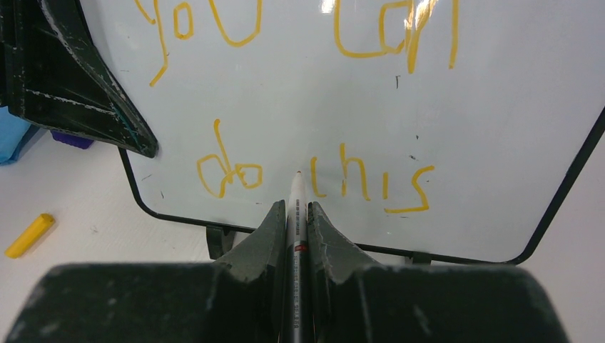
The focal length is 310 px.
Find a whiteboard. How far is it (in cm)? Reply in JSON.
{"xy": [427, 101], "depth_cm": 18.2}
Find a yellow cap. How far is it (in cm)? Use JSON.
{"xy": [43, 223], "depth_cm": 27.6}
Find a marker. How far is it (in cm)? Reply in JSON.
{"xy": [297, 318], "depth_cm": 8.1}
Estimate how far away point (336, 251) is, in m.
0.086
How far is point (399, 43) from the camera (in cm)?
16.9
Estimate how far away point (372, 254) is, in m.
0.260
